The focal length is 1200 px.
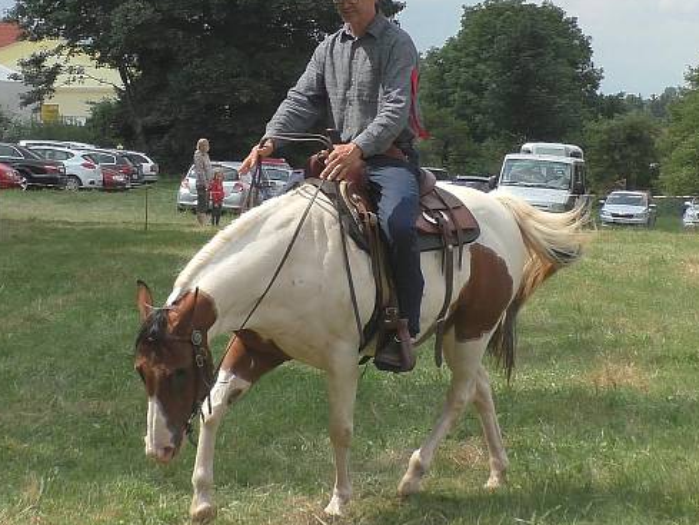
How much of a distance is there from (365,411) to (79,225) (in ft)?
57.7

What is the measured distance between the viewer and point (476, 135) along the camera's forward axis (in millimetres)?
77134

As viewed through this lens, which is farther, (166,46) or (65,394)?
(166,46)

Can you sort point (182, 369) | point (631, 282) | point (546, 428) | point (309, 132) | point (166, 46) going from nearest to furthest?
point (182, 369) → point (309, 132) → point (546, 428) → point (631, 282) → point (166, 46)

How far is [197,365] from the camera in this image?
17.3ft

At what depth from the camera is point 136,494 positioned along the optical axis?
6.10 m

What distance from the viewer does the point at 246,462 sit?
22.4 ft

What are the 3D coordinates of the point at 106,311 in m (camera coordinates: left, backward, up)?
(2.48, -12.18, -0.50)

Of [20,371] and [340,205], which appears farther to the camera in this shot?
[20,371]

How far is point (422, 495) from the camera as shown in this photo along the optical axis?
6.40 m

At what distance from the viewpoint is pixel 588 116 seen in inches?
3139

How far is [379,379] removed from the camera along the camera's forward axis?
364 inches

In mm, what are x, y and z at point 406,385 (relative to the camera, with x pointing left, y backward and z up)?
(-431, -9156, -931)

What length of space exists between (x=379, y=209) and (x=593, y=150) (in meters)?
68.6

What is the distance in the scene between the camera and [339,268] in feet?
19.1

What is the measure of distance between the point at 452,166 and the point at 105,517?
2546 inches

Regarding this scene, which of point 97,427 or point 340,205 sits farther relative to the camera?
point 97,427

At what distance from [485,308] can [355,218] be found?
126cm

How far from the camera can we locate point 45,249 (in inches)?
731

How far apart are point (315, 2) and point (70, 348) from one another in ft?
124

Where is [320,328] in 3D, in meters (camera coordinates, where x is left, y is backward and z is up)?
(0.14, -5.76, -0.31)

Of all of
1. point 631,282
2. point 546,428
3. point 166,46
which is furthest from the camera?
point 166,46

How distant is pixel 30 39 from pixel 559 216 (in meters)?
48.2
